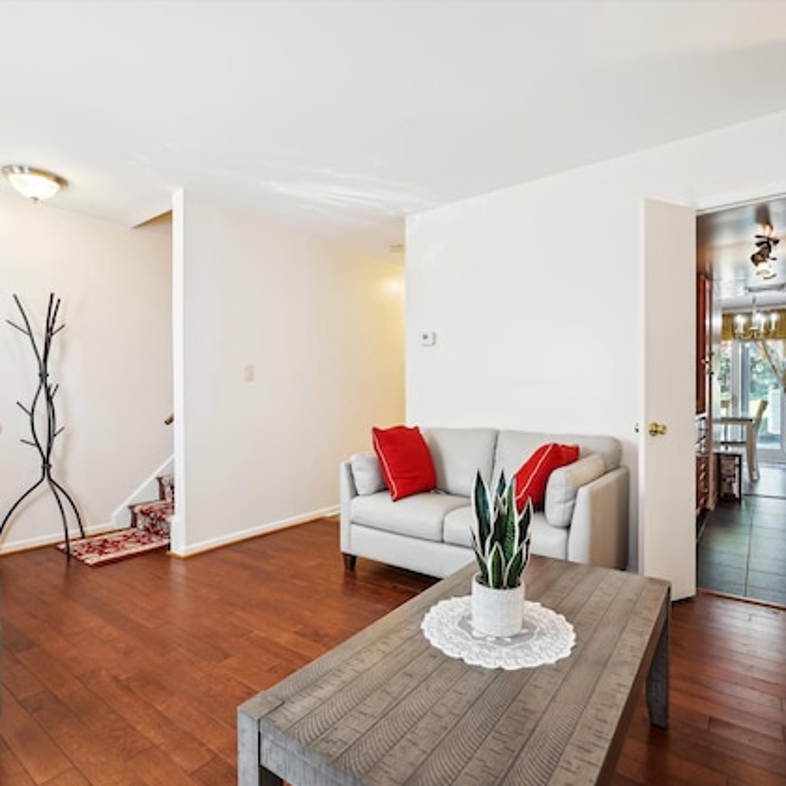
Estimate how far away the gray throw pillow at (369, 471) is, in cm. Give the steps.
Opposite edges: (362, 453), (371, 494)
Actual size ≈ 26.1 cm
Size in pixels = √((371 − 362)² + (494 − 453)²) = 42 px
Focal length ≈ 510 px
Distance from the camera = focal length × actual size ÷ size in pixels = 510 × 26.1 ÷ 42 = 316.9 cm
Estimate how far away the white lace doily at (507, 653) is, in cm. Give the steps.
Opposite edges: (420, 629), (576, 639)
Actual size ≈ 39.8 cm
Size in pixels = √((576 − 420)² + (639 − 629)²) = 156 px
Distance from the camera = focal length × actual size ÷ size in pixels = 510 × 39.8 ÷ 156 = 130.1 cm
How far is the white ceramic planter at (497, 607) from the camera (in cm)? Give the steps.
Opposite edges: (475, 576), (475, 632)
Actual size ≈ 14.5 cm
Size in pixels = 632 − 576 = 56 px
Distance from the camera = focal length × actual size ÷ size in pixels = 510 × 14.5 ÷ 56 = 132.1 cm
